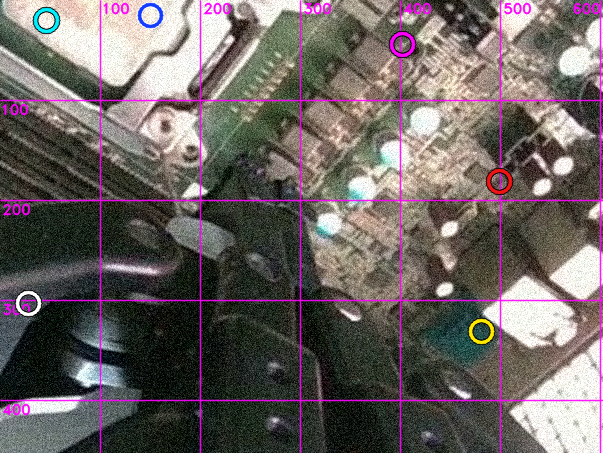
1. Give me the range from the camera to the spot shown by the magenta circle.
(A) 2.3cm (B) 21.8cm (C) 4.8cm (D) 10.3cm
(B) 21.8cm
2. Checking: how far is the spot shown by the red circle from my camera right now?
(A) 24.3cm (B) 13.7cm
(A) 24.3cm
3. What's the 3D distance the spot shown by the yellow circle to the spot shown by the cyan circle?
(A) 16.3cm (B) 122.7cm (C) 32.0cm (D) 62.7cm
(A) 16.3cm
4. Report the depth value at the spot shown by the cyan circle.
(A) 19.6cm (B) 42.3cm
(A) 19.6cm
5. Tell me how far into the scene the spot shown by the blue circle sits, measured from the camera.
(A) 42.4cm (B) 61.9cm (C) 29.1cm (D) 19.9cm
(D) 19.9cm
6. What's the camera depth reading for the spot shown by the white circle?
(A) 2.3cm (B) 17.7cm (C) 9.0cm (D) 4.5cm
(C) 9.0cm
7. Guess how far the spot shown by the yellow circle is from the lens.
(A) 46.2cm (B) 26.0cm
(B) 26.0cm
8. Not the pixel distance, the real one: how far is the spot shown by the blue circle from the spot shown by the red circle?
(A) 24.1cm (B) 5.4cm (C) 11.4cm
(C) 11.4cm
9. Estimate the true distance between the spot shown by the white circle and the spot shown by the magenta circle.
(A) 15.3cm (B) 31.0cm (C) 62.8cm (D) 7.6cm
(A) 15.3cm
